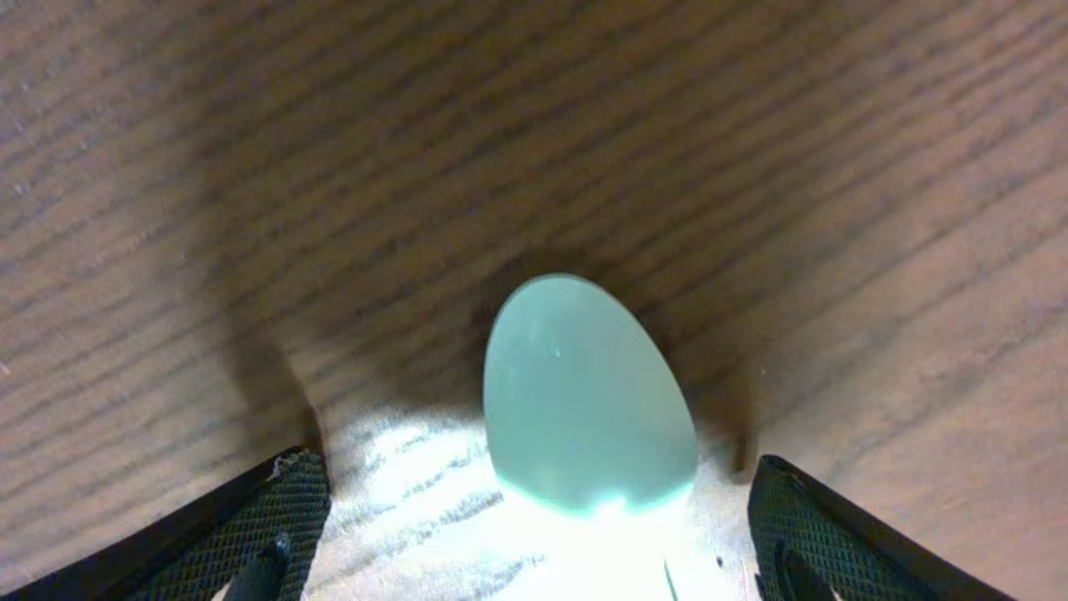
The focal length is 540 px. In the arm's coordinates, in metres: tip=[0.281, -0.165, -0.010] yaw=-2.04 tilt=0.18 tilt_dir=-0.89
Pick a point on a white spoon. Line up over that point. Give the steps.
White spoon: at (588, 393)
Spot straight below the gripper: (528, 497)
Offset right in the image ≈ 0.008 m
Offset up in the image ≈ 0.021 m
Image right, in the arm's axes = (cos(yaw), sin(yaw)) = (cos(-2.04), sin(-2.04)) = (-0.452, -0.892)
Image up, in the arm's axes = (-sin(yaw), cos(yaw)) = (0.892, -0.452)
Move = offset right * image right + offset up * image up = 0.008 * (-0.452, -0.892) + 0.021 * (0.892, -0.452) = (0.015, -0.017) m
Target = tip + move = (0.281, -0.165) + (0.015, -0.017) = (0.296, -0.182) m
Distance to move = sqrt(0.015^2 + (-0.017)^2) = 0.023 m
Lined up already (within 0.02 m)? 0.023 >= 0.02, so no
